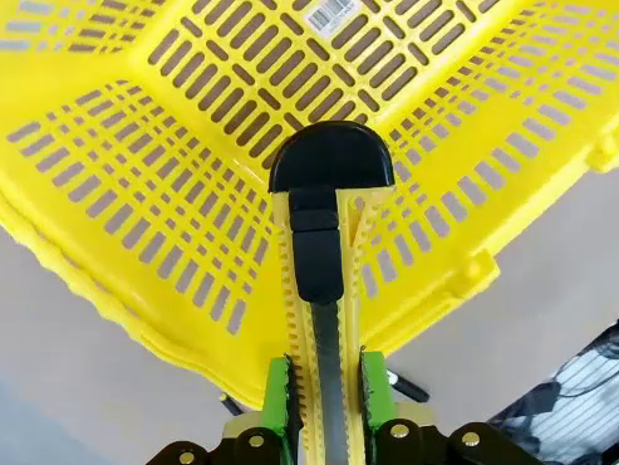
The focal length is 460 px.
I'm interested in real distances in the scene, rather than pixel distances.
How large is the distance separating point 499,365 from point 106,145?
0.438 m

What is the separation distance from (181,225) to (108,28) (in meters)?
0.143

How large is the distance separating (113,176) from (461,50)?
26.6 centimetres

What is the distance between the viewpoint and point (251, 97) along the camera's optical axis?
0.341m

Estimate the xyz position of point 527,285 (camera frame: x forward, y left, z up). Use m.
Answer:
(0.417, -0.218, -0.052)

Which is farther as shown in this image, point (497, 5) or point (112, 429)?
point (112, 429)

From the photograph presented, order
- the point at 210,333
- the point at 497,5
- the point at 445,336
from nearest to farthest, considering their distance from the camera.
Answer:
the point at 210,333, the point at 497,5, the point at 445,336

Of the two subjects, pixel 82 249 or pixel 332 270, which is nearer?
pixel 332 270

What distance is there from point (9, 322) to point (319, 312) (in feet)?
1.583

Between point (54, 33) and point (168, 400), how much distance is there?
40.9 cm

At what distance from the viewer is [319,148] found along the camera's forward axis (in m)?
0.122

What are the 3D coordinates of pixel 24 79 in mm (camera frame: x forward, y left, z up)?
(210, 159, 87)

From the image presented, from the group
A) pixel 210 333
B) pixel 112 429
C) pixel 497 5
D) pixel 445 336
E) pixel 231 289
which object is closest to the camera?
pixel 210 333

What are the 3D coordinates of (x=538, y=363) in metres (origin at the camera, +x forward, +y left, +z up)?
(0.459, -0.261, -0.148)

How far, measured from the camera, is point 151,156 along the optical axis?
0.279 meters

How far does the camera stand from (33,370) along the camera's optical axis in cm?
47.4

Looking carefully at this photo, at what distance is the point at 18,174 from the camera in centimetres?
18.9

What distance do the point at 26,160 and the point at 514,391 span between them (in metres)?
0.524

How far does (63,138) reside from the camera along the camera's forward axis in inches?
8.96

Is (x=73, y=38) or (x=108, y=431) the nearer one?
(x=73, y=38)

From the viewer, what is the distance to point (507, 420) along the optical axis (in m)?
0.663

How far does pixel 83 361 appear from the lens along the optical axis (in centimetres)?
46.3

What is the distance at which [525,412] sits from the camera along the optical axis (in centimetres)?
64.9
